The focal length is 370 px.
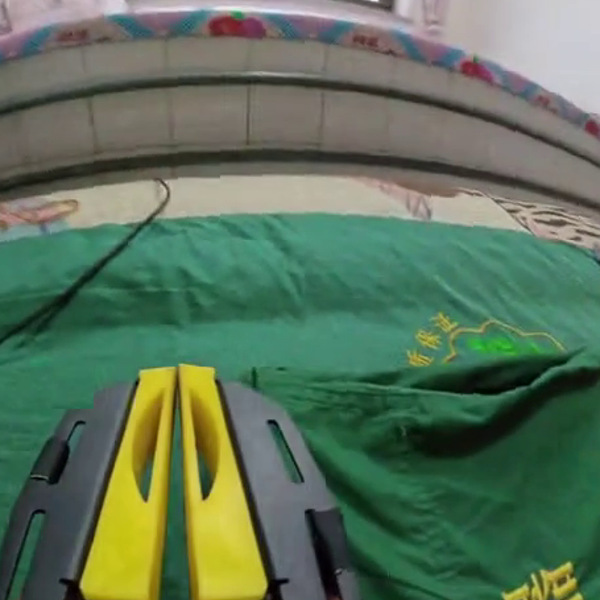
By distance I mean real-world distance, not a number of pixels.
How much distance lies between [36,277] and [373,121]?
1.21 m

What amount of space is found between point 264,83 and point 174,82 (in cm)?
27.2

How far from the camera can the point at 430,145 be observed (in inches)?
53.41

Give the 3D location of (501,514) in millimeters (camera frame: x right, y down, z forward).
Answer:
(146, 130, 210)

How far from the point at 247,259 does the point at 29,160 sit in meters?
1.04

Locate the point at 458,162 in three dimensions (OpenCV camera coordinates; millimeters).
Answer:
(645, -548, 1426)

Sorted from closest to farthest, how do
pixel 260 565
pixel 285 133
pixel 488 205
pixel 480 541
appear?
pixel 260 565
pixel 480 541
pixel 488 205
pixel 285 133

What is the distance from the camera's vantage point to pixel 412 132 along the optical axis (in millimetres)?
1312

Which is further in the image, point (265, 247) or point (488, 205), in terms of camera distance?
point (488, 205)

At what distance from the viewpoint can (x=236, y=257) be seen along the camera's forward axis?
1.481ft

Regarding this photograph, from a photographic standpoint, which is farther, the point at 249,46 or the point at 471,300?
the point at 249,46

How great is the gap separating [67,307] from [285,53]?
1.07 meters

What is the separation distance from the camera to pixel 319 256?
1.557 ft

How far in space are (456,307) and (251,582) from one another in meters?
0.46

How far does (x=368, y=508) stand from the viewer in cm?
21.4

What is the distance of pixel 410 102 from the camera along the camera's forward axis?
1242 millimetres

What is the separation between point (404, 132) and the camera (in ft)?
4.28

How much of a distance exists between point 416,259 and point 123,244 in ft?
1.27

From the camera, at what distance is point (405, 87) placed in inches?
47.47

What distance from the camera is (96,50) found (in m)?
0.87

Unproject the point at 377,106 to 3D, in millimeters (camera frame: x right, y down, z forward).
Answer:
(297, -660, 1226)

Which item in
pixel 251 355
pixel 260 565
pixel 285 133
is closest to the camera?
pixel 260 565
